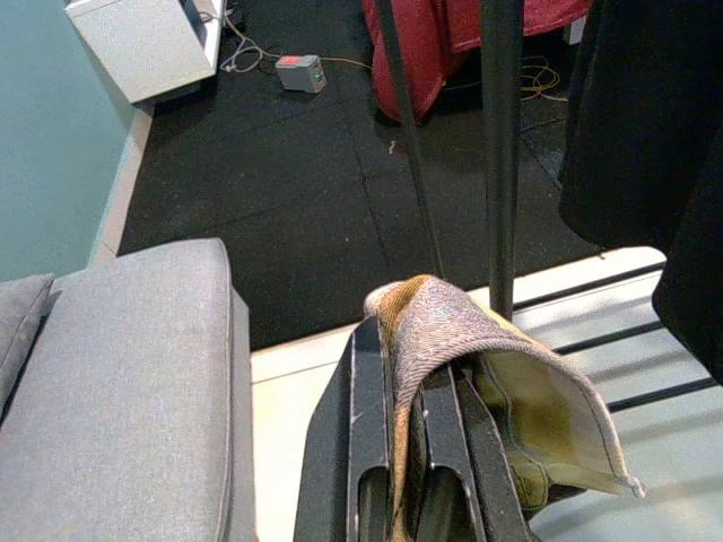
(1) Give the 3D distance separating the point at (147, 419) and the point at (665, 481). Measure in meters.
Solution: 0.806
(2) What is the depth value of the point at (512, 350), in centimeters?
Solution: 8.1
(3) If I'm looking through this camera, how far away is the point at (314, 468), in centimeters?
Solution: 7.1
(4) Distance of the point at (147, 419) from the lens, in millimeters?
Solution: 641
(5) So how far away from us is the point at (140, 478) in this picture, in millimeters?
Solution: 591
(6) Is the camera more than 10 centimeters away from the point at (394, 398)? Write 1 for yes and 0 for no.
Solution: 0
